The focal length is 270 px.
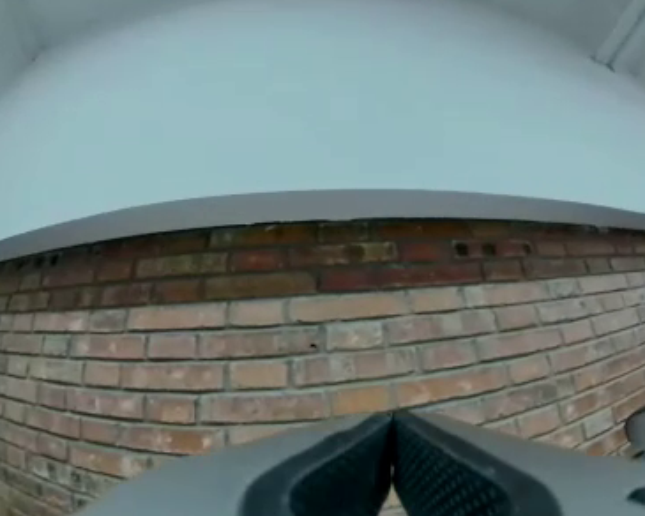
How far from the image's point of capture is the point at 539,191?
1.443 feet

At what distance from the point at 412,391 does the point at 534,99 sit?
2.975 ft

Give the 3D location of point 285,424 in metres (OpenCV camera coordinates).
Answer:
(-0.075, 0.284, 0.417)

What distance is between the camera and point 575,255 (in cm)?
51.5

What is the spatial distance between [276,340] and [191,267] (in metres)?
0.25

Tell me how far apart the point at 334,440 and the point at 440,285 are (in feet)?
1.61

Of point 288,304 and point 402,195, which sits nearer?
point 402,195

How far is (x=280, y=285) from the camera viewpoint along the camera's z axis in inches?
21.01

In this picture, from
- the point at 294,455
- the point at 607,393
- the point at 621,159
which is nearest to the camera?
the point at 294,455

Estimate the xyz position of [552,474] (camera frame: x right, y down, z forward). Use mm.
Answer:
(54, 55, 38)

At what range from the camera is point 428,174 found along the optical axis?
45.8cm

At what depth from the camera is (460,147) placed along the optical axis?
0.49m

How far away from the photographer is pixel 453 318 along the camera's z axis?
47.4 cm

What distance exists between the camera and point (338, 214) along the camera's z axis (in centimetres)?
52.5

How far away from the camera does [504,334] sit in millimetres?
447

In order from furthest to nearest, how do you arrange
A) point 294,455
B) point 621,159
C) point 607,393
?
point 621,159 > point 607,393 > point 294,455

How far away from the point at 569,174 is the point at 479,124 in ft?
0.85

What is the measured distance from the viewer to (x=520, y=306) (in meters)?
0.47

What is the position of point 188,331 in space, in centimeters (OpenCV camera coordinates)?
(-26.8, 13.7, 51.0)

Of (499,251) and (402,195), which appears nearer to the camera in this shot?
(402,195)

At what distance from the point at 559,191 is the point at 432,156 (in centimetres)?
31.1

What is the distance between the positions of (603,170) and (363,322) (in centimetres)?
79.7
